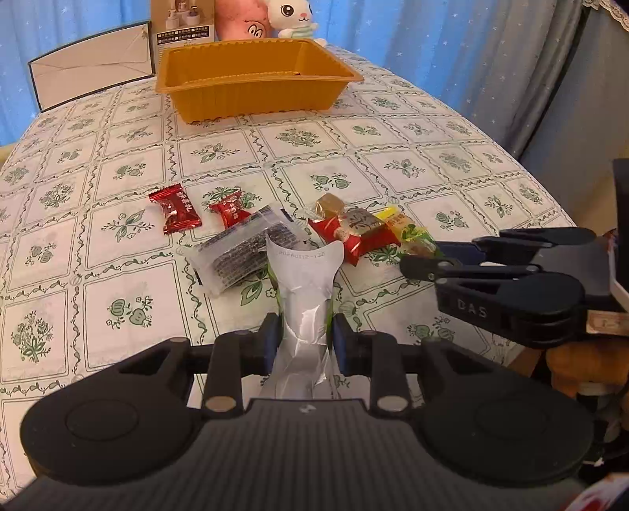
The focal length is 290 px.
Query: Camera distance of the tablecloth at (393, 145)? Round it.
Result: About 36 cm.
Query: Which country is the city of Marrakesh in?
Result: Morocco
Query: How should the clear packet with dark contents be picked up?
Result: Gently, by its edges, without crushing it.
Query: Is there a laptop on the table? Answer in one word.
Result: No
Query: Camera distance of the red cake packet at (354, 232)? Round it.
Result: About 21 cm.
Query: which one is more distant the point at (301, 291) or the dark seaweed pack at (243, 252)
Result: The dark seaweed pack.
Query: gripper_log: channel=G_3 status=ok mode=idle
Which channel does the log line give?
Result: G_3
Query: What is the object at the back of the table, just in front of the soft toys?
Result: It is an empty-looking orange plastic tray.
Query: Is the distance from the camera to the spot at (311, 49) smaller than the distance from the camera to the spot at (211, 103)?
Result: No.
